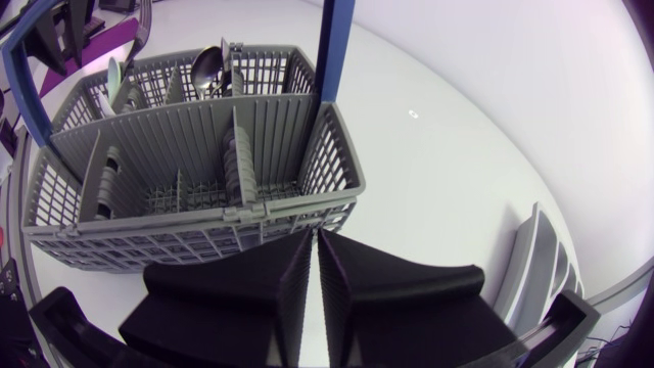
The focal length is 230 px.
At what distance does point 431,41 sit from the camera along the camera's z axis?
49.3cm

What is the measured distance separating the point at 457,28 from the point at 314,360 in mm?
686

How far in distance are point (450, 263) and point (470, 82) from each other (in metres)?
0.489

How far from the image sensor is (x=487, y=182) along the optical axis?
0.325 metres

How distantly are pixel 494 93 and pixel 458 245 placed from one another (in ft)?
1.481

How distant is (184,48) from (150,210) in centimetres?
34.4

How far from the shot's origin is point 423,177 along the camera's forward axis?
29.2cm

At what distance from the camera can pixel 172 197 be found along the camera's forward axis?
0.204 metres

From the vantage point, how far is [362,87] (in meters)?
0.382

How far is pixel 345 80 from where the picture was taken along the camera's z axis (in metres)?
0.382

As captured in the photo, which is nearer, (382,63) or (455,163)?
(455,163)

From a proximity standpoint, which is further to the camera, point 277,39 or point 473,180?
point 277,39

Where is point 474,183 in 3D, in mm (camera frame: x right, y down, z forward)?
(253, 18, 313)

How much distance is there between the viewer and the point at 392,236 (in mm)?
233

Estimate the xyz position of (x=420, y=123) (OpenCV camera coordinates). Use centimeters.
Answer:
(17.5, -8.4, 36.4)

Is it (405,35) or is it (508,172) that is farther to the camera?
(405,35)

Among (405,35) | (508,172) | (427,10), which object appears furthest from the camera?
(405,35)

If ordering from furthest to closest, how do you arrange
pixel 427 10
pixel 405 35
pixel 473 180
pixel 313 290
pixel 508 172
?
pixel 405 35 → pixel 427 10 → pixel 508 172 → pixel 473 180 → pixel 313 290

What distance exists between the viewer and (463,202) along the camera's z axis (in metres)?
0.284

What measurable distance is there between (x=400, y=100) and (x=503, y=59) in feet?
1.101

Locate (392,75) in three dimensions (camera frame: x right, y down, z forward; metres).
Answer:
(0.158, -0.204, 0.441)

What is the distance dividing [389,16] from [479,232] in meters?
0.591

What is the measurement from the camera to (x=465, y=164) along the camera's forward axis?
334 millimetres
